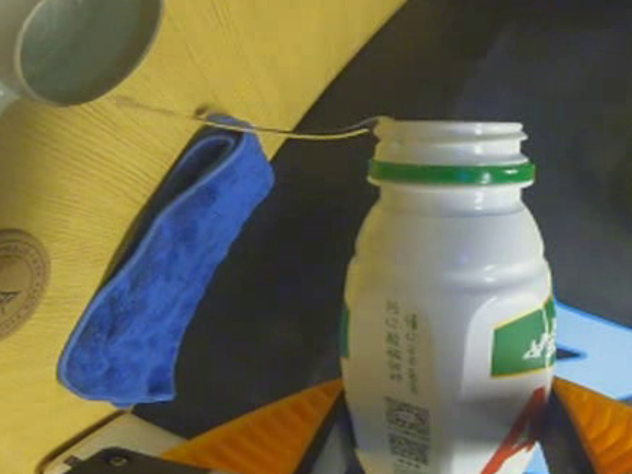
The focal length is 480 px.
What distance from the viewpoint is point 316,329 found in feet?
1.743

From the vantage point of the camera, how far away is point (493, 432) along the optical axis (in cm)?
10.5

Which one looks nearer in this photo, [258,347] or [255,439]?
[255,439]

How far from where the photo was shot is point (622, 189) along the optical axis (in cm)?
50.1

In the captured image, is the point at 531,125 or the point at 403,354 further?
the point at 531,125

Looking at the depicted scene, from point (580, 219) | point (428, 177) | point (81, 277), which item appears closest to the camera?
point (428, 177)

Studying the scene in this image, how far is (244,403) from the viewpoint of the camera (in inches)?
21.43

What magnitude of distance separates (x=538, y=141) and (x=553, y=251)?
6.91 inches

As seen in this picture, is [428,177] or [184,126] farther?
[184,126]

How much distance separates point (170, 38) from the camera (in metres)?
0.243

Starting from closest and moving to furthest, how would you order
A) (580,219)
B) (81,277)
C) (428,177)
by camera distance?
(428,177), (81,277), (580,219)

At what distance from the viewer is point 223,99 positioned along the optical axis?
336mm

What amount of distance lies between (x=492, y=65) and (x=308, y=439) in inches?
26.34

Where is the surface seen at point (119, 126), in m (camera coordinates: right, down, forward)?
(-0.116, -0.070, 0.251)

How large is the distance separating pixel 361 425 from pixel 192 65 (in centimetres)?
25.4

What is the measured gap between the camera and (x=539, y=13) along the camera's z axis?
59.8cm

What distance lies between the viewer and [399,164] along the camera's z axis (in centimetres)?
10.0

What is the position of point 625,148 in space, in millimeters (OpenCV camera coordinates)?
(399, -140, 521)

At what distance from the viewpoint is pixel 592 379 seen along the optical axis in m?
0.461

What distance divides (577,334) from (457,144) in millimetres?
486

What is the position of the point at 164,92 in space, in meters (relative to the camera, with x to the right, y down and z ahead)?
(-0.097, -0.098, 0.269)

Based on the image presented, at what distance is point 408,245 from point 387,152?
0.078ft
